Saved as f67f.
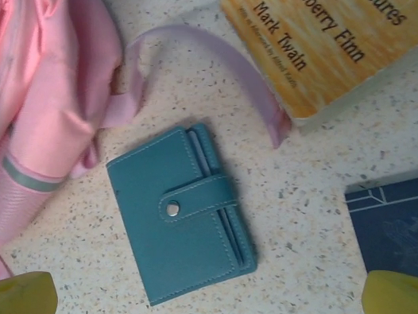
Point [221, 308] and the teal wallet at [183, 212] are 6.8 cm apart.
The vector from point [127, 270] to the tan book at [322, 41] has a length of 20.3 cm.
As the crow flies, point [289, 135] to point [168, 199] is 8.8 cm.
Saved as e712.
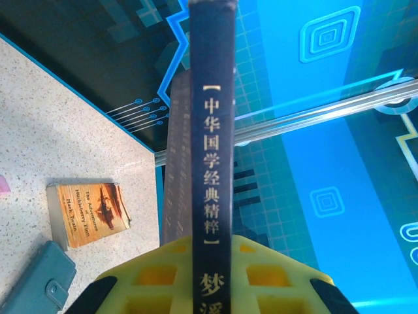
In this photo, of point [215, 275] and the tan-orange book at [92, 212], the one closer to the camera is point [215, 275].
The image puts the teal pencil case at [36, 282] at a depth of 33.9 cm.
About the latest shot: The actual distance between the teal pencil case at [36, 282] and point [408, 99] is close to 93.5 cm.
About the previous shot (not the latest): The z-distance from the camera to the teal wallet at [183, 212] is 19.9 cm.
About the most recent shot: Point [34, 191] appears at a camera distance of 38.9 cm.
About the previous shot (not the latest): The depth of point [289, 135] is 19.7 cm.
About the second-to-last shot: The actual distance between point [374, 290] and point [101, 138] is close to 22.6 cm.
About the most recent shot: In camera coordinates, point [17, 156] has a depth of 37.6 cm.
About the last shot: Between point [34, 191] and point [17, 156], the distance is 5.8 cm.
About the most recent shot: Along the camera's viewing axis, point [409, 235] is 59.5 cm out.
